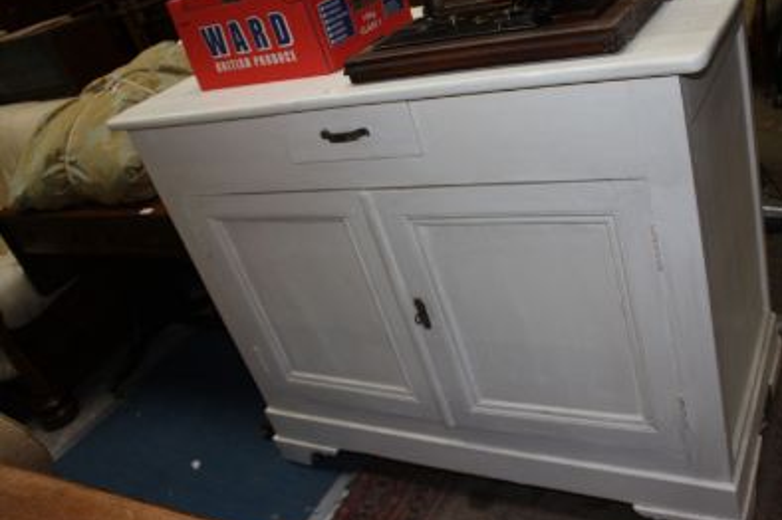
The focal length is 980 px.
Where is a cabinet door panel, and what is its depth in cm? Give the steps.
Pixel: (542, 306)
Edges: (391, 191), (677, 437)
Size in pixels = √((677 - 391)² + (437 - 191)²) = 377 px
Actual size ≈ 71.9 cm
Distance = focal length × actual size / size in pixels = 980 × 71.9 / 377 = 186.9 cm
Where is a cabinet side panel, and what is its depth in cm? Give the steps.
Pixel: (731, 225)
Edges: (731, 38), (731, 435)
Size in pixels = 435 - 38 = 397 px
Actual size ≈ 76.5 cm
Distance = focal length × actual size / size in pixels = 980 × 76.5 / 397 = 188.8 cm
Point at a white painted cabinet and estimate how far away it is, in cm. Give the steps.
Pixel: (501, 260)
Edges: (161, 195), (769, 314)
Size in pixels = √((769 - 161)² + (314 - 195)²) = 620 px
Actual size ≈ 119.5 cm
Distance = focal length × actual size / size in pixels = 980 × 119.5 / 620 = 188.9 cm
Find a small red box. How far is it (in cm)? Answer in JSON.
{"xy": [290, 18], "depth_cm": 187.5}
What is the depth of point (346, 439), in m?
2.380
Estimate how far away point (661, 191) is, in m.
1.616
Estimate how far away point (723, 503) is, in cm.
191.0
